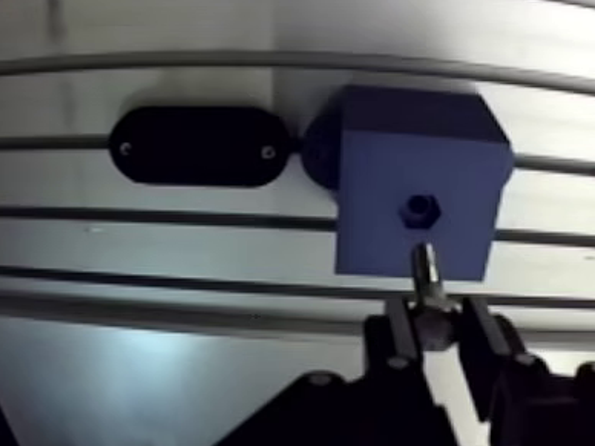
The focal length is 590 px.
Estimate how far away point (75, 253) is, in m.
0.372
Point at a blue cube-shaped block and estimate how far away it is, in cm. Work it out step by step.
Pixel: (425, 158)
Endpoints: (339, 179), (502, 187)
Apparent size = sqrt((502 - 339)^2 + (187 - 179)^2) = 163 px
Actual size ≈ 7.4 cm
Depth = focal length * actual size / apparent size = 590 * 7.4 / 163 = 26.8 cm
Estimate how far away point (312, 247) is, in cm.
36.2
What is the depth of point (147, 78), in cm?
30.5
